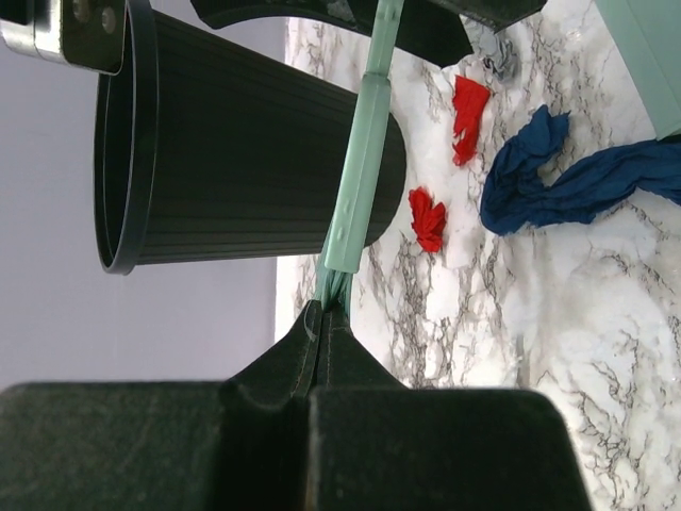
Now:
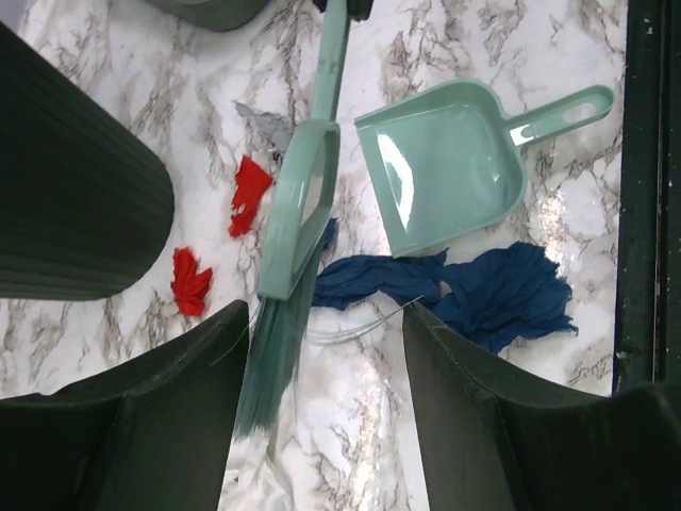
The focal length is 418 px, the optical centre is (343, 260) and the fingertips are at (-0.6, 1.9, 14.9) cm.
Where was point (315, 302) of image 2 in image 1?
[553, 219]
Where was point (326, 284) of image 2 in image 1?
[562, 195]
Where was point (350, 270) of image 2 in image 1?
[593, 172]
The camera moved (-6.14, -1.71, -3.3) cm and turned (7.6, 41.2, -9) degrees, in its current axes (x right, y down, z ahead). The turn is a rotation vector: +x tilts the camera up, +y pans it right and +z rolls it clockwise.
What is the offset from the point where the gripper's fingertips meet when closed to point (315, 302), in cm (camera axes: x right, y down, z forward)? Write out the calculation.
Same point in image 1: (553, 219)
Lens distortion: small
Corrected for the turn = (553, 219) rotated by (-7.6, -41.2, 9) degrees = (235, 285)
Shift in x = 235 - 315 = -80 px
Pixels from centre = 235 - 343 = -108 px
Depth = (focal length × move right - pixels from centre × move ahead) / shift = (418 × (-6.14) - (-108) × (-3.3)) / (-80) = (-2566.52 - 356.4) / (-80) = -2922.92 / (-80) = 36.5 cm
Right of the camera = (x - centre x) × depth / focal length = (315 - 343) × 36.5 / 418 = -2.4 cm
Down from the camera = (y - centre y) × depth / focal length = (302 - 260) × 36.5 / 418 = 3.7 cm
From the fingertips = (right, down, depth) - fingertips = (-2.4, 3.7, 36.5) - (-0.6, 1.9, 14.9) = (-1.8, 1.8, 21.6) cm
If I closed now, would that point be between the fingertips? no
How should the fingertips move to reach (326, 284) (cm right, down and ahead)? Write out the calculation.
Same point in image 1: (562, 195)
Lens distortion: small
Corrected for the turn = (562, 195) rotated by (-7.6, -41.2, 9) degrees = (245, 265)
Shift in x = 245 - 326 = -81 px
Pixels from centre = 245 - 343 = -98 px
Depth = (focal length × move right - pixels from centre × move ahead) / shift = (418 × (-6.14) - (-98) × (-3.3)) / (-81) = (-2566.52 - 323.4) / (-81) = -2889.92 / (-81) = 35.7 cm
Right of the camera = (x - centre x) × depth / focal length = (326 - 343) × 35.7 / 418 = -1.5 cm
Down from the camera = (y - centre y) × depth / focal length = (284 - 260) × 35.7 / 418 = 2.0 cm
From the fingertips = (right, down, depth) - fingertips = (-1.5, 2.0, 35.7) - (-0.6, 1.9, 14.9) = (-0.9, 0.1, 20.8) cm
If I closed now, would that point be between the fingertips? no
